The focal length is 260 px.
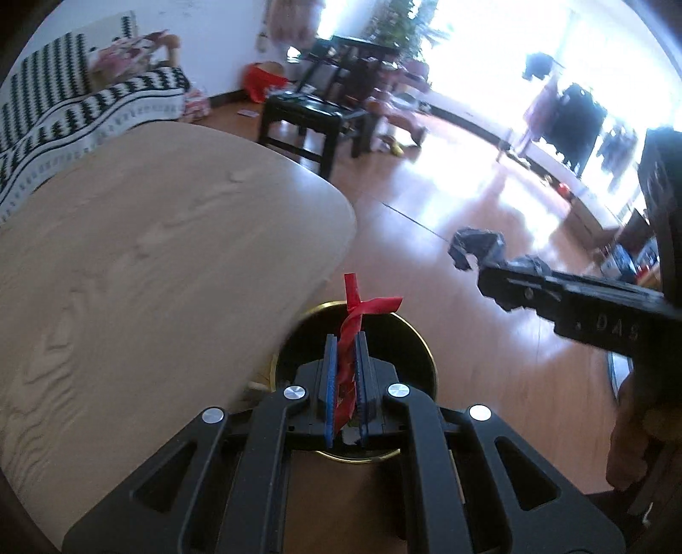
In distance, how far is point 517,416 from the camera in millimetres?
590

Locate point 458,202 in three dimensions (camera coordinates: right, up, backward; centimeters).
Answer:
(61.5, 39.3, -125.8)

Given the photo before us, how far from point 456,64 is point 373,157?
2.18m

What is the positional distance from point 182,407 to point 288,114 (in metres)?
1.20

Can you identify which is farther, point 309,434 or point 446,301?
point 446,301

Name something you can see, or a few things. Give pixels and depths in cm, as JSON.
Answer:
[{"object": "light wooden table", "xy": [148, 264], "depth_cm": 17.6}, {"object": "twisted red wrapper", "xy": [354, 315], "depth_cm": 13.4}, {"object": "wad", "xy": [475, 244], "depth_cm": 14.7}]

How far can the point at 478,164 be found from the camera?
1.77 meters

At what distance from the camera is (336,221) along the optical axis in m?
0.25

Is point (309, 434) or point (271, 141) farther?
point (271, 141)

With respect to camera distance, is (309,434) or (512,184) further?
(512,184)

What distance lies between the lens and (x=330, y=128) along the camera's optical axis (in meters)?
0.96

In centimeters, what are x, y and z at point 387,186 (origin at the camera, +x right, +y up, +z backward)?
(21.5, 43.1, -118.8)

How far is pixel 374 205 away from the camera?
3.482 feet

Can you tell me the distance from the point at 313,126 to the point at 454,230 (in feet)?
2.52

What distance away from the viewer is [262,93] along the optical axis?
1.69 m

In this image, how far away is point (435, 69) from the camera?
7.253ft

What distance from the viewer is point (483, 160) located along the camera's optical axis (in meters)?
1.92

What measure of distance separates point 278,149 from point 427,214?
810 mm
